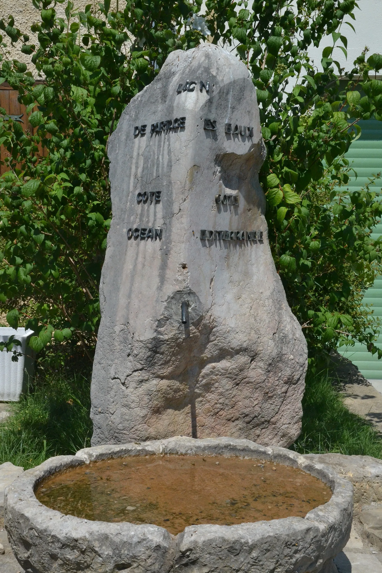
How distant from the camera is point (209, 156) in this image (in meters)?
3.21

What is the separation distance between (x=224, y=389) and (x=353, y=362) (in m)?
3.82

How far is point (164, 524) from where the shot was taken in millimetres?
2264

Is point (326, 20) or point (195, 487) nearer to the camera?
point (195, 487)

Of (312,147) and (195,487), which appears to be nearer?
(195,487)

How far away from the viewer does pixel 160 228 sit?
3187 mm

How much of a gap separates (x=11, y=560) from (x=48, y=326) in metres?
1.42

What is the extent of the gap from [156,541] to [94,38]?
10.6ft

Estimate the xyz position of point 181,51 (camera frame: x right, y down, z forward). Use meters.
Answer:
(-0.05, -1.32, 3.43)

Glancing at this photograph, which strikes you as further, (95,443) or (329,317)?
(329,317)

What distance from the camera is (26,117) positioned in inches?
264

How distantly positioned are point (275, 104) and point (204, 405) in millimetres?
2018

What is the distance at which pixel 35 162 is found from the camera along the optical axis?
13.6 feet

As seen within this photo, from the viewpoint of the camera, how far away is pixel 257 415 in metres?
3.37

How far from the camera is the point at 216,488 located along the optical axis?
103 inches

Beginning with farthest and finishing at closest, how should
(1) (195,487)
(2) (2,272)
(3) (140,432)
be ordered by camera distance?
1. (2) (2,272)
2. (3) (140,432)
3. (1) (195,487)

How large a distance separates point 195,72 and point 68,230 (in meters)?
1.46

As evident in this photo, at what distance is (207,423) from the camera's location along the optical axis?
11.0 feet

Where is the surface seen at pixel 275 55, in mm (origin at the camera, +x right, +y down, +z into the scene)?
(536, -1463, 3887)

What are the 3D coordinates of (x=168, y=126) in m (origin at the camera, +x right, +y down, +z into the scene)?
(-0.12, -0.84, 3.23)

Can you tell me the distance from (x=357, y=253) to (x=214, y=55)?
1656mm

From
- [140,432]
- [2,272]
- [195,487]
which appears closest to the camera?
[195,487]

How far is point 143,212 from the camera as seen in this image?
328 cm
